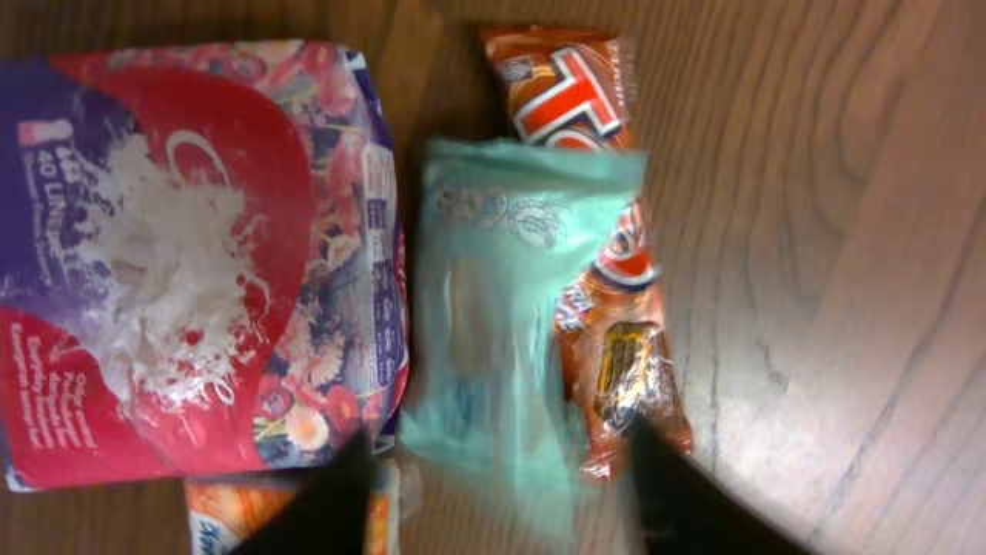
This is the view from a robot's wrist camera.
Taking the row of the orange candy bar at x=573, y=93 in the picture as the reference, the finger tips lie below it.
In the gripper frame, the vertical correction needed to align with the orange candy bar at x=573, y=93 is 57 millimetres up.
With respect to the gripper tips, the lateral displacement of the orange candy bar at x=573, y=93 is 29 millimetres to the right.
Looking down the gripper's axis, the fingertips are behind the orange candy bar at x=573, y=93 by 113 millimetres.
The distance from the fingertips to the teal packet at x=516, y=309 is 76 millimetres.
